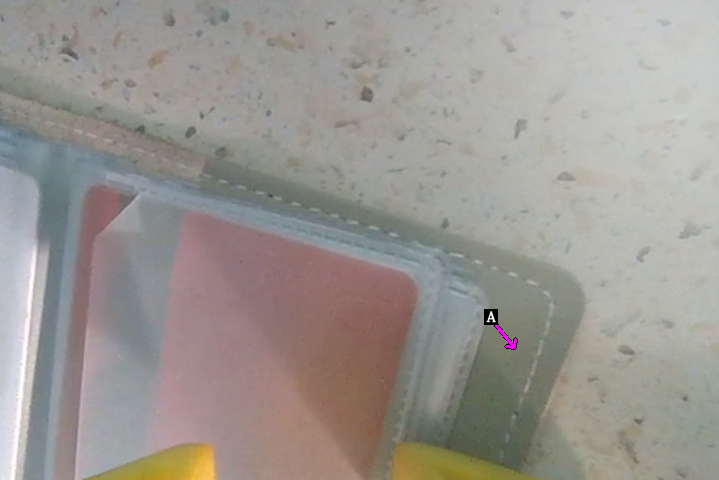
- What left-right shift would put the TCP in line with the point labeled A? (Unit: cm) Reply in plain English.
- Maybe 3.0 centimetres right.
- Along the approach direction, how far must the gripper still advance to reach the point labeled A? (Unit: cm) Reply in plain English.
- Something like 0.7 centimetres.
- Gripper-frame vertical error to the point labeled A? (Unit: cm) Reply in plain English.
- Jog 1.8 centimetres up.
